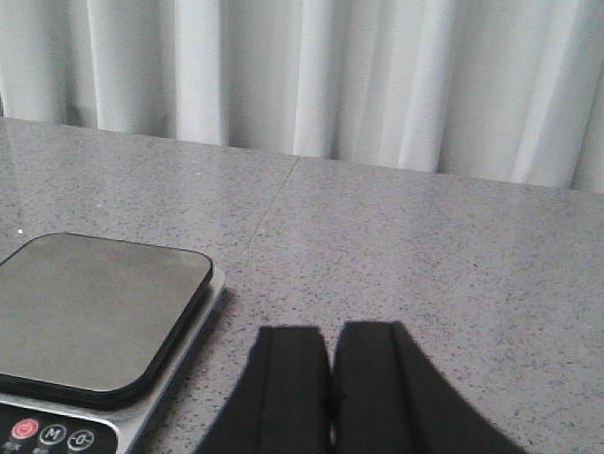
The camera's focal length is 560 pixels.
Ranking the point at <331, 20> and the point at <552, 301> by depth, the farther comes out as the point at <331, 20>.
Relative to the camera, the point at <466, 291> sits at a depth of 45.7 centimetres.
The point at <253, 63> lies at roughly 69.5 centimetres from the camera.
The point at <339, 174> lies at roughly 65.8 centimetres from the camera.
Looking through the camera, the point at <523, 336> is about 41.0 centimetres away.
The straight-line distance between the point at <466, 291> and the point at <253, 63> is 39.7 centimetres.
